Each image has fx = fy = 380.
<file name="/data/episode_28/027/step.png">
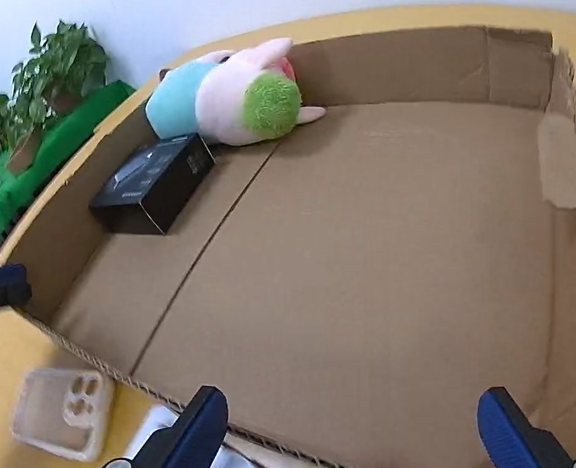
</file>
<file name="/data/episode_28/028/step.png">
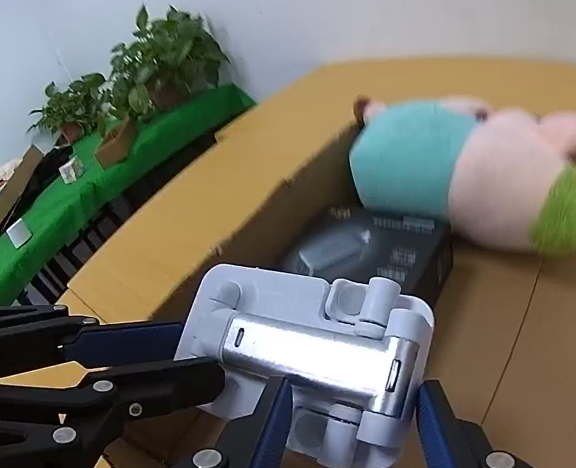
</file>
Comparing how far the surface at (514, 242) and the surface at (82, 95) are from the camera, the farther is the surface at (82, 95).
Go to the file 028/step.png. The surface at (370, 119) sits 295 mm from the camera.
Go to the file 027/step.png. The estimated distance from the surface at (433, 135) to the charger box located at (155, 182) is 241 mm.
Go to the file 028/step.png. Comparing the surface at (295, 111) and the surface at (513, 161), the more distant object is the surface at (295, 111).
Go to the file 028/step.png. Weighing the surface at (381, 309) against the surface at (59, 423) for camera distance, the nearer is the surface at (59, 423).
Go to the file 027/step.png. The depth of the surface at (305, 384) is 195 mm.
